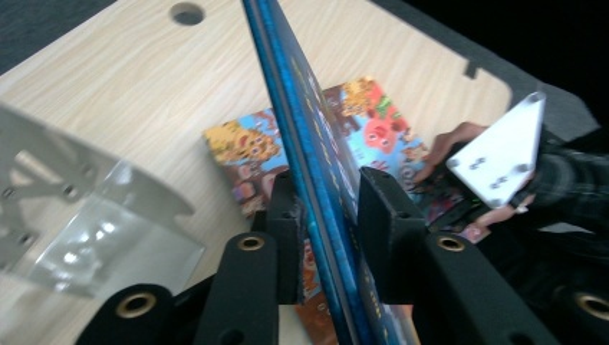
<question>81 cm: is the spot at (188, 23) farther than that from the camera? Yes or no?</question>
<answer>no</answer>
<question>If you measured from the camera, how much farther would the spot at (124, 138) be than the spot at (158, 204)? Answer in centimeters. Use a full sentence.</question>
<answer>The front-to-back separation from the spot at (158, 204) back to the spot at (124, 138) is 11.1 cm.</answer>
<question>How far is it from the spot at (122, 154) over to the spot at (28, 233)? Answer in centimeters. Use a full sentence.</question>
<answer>As the crow flies, the spot at (122, 154) to the spot at (28, 233) is 11.7 cm.</answer>
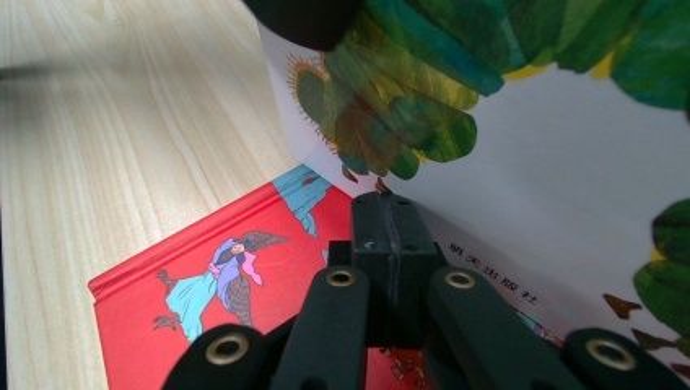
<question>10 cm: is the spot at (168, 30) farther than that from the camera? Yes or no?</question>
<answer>yes</answer>
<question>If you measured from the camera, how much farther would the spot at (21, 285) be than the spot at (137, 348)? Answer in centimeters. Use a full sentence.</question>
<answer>The front-to-back separation from the spot at (137, 348) back to the spot at (21, 285) is 2.8 cm.</answer>
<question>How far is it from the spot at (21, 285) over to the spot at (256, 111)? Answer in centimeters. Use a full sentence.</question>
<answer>As the crow flies, the spot at (21, 285) to the spot at (256, 111) is 11.5 cm.</answer>
